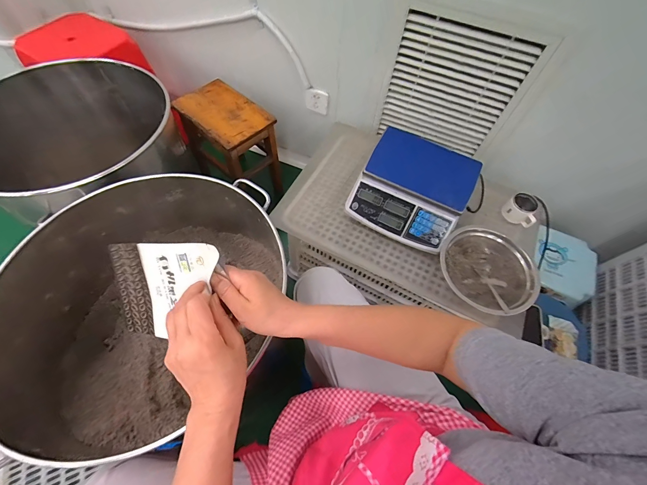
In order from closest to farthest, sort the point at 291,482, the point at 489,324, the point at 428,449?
the point at 428,449 < the point at 291,482 < the point at 489,324

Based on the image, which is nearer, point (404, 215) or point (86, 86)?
point (404, 215)

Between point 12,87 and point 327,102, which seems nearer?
point 12,87

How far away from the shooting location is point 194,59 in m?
1.233

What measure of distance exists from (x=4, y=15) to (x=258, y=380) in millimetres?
1582

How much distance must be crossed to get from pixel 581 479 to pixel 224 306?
328 millimetres

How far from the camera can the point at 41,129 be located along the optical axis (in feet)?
2.680

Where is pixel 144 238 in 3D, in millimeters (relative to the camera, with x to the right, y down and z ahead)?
(-447, -9, 732)

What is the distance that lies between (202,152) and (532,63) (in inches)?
41.62

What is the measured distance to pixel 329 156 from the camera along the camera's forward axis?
885 mm

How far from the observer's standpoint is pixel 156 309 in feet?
1.350

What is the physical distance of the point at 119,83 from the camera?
83.3cm

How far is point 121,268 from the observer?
16.72 inches

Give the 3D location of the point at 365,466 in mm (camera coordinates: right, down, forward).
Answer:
(50, 265, 346)

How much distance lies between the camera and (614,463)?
7.01 inches

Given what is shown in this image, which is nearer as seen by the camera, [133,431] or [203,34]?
[133,431]

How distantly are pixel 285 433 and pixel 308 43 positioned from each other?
3.733 ft

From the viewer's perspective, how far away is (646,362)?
763 millimetres

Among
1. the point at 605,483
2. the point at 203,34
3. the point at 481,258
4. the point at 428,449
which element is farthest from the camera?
the point at 203,34

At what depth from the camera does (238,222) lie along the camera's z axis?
0.765 m

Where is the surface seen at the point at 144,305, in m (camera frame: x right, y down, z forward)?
(-0.261, 0.092, 0.428)

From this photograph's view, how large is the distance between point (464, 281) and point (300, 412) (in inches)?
18.73

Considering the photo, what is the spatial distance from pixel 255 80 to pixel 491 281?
3.706 feet
